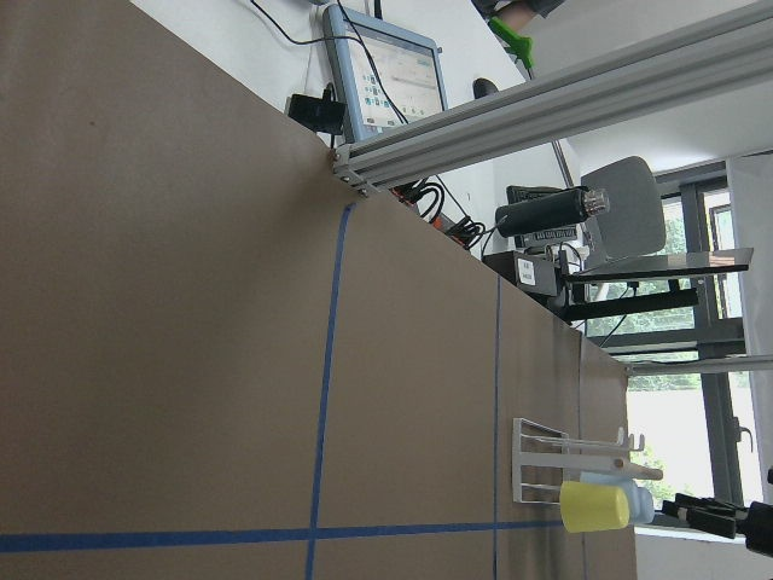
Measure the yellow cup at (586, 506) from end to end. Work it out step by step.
Real size ≈ 9.6 cm
Edge pixels: (561, 506), (628, 506)
Apparent size = 628 - 561 = 67 px
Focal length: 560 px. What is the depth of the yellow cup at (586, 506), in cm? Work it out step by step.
Distance from the camera = focal length * real size / apparent size = 560 * 9.6 / 67 = 80.2 cm
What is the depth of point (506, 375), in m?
0.94
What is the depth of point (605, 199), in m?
1.13
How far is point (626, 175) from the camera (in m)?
2.16
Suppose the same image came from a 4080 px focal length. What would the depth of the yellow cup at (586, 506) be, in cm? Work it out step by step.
Distance from the camera = focal length * real size / apparent size = 4080 * 9.6 / 67 = 584.6 cm
